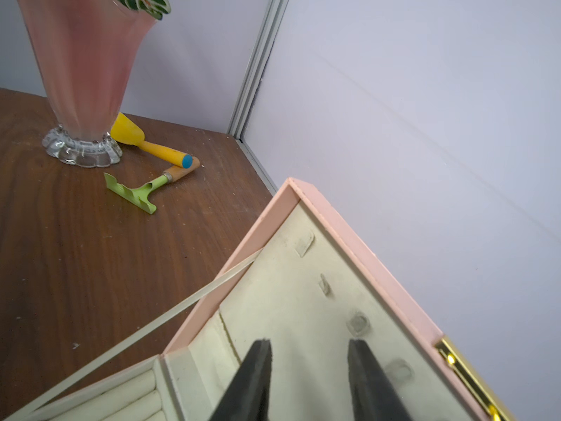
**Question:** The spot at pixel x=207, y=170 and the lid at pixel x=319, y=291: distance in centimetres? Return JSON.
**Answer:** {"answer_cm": 49}

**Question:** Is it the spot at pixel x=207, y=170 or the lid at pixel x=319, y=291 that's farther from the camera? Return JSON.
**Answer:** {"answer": "spot at pixel x=207, y=170"}

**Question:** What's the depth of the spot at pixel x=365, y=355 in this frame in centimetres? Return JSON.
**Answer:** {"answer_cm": 8}

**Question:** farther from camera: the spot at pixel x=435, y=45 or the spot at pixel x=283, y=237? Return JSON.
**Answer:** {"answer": "spot at pixel x=435, y=45"}

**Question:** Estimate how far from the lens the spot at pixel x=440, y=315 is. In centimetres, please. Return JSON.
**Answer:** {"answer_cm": 34}

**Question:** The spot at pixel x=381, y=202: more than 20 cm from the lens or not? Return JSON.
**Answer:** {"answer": true}

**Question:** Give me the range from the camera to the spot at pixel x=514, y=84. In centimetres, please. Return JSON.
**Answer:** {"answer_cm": 28}

